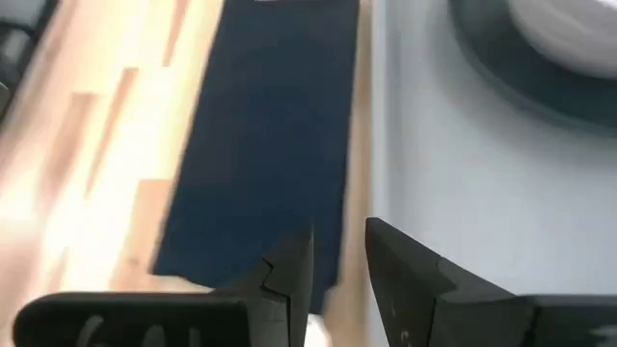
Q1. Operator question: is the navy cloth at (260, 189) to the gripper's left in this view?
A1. yes

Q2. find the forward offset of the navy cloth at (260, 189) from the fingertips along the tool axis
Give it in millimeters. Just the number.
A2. 97

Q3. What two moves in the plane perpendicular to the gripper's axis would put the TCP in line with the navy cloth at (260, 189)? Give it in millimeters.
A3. left 44, then down 27

